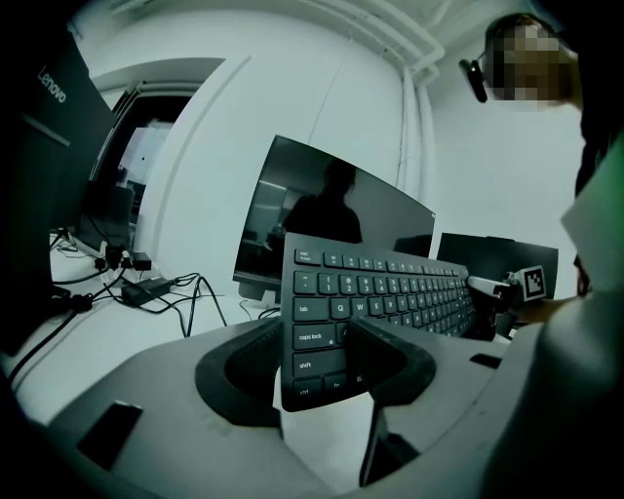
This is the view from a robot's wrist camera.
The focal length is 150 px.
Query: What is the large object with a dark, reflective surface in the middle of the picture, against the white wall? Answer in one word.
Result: Monitor
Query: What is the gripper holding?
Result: The gripper is holding a black computer keyboard by one end.
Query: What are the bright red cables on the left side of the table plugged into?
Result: The cables on the left side of the table are black, not bright red.
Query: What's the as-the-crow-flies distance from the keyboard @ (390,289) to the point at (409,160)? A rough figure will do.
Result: 84 cm
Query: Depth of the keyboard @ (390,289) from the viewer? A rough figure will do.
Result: 11 cm
